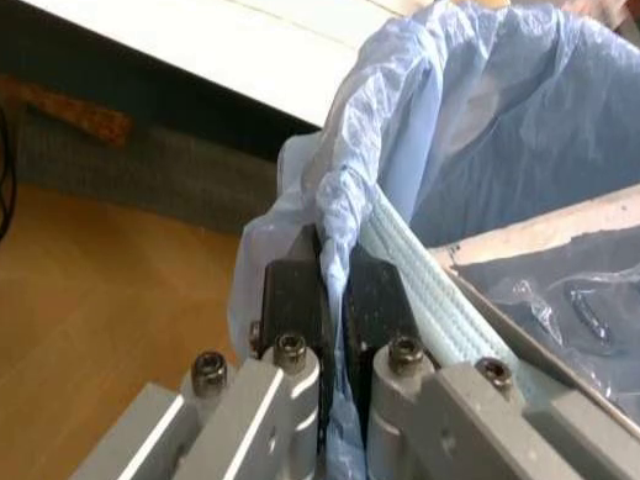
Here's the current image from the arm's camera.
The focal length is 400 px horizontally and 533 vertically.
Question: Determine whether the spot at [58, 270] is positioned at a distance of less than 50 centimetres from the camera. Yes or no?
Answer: No

